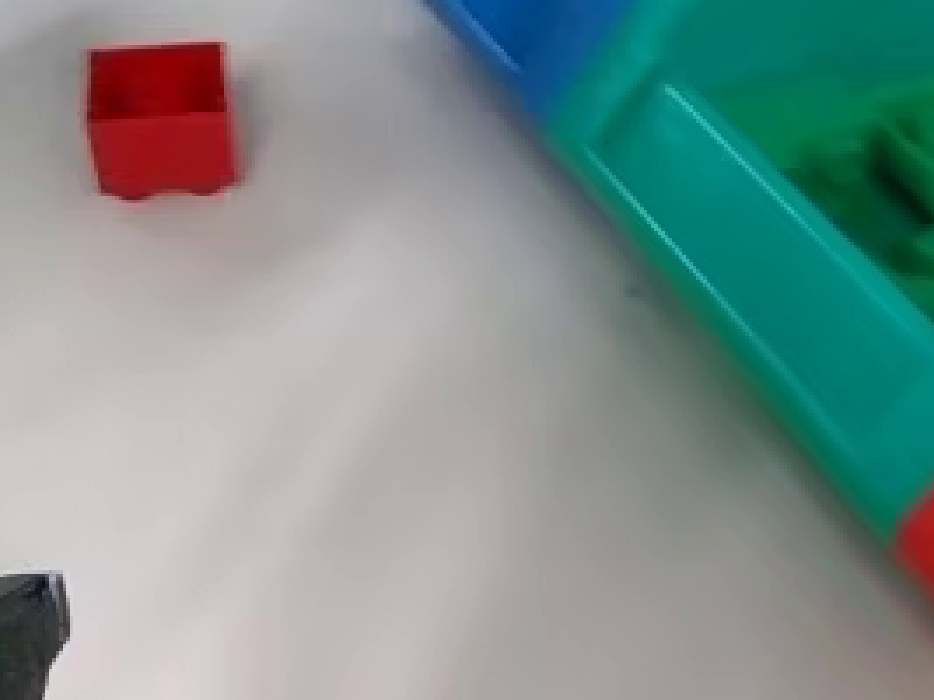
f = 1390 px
Q: Judging by the image, how wide do you think the red block @ (159,103) is? Tell me briefly.
A: Roughly 3.0 cm.
